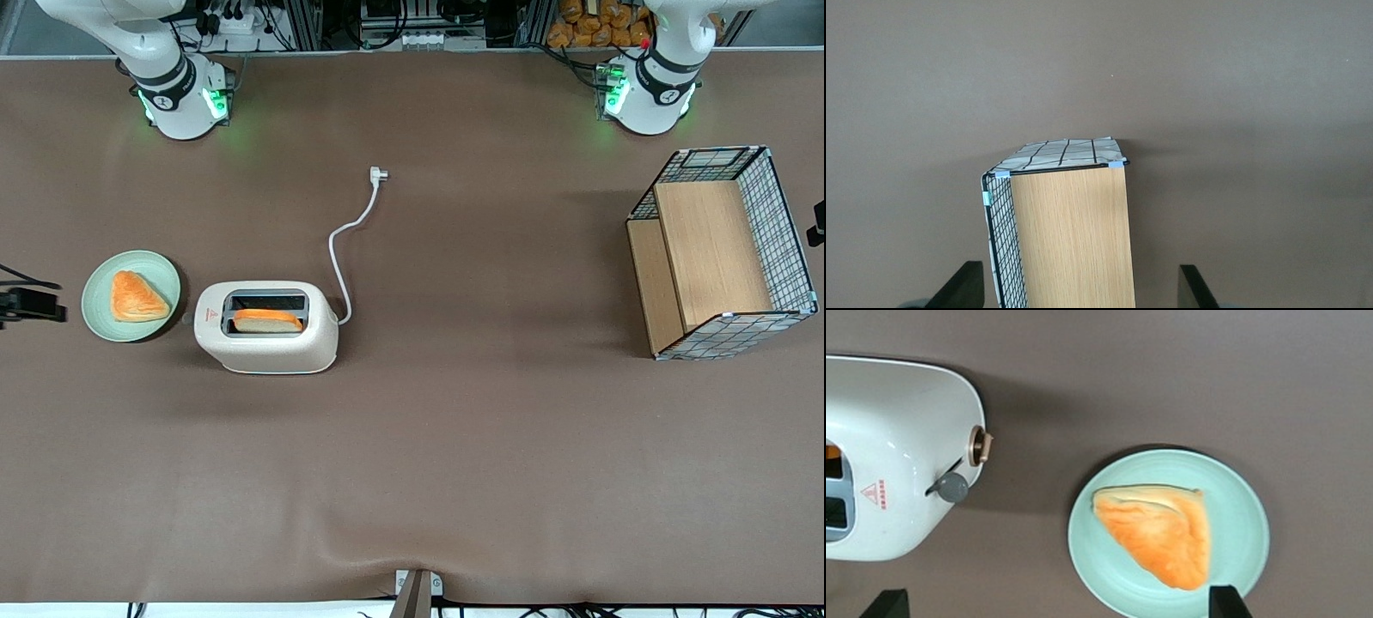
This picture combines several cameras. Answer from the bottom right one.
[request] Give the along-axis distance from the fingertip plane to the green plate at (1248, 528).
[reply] 13.7 in
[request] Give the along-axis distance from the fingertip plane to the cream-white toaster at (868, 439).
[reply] 8.2 in
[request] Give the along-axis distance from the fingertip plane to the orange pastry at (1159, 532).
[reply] 12.6 in
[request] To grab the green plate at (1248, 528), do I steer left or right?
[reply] right
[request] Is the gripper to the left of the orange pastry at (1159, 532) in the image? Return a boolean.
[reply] true
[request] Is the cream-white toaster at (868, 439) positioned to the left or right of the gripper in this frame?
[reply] left
